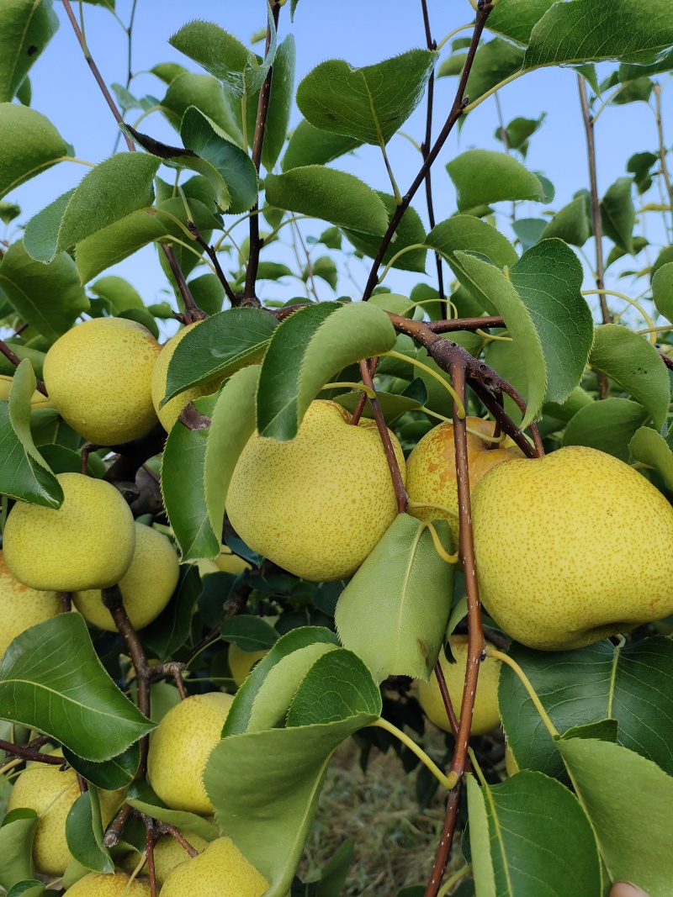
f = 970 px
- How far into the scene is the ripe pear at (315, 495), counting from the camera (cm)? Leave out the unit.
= 41.6
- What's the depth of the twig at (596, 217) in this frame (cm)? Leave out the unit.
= 83.5
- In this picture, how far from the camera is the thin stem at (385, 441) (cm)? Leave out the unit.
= 44.0
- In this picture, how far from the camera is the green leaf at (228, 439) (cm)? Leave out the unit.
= 35.5
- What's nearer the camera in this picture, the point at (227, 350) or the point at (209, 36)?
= point at (227, 350)
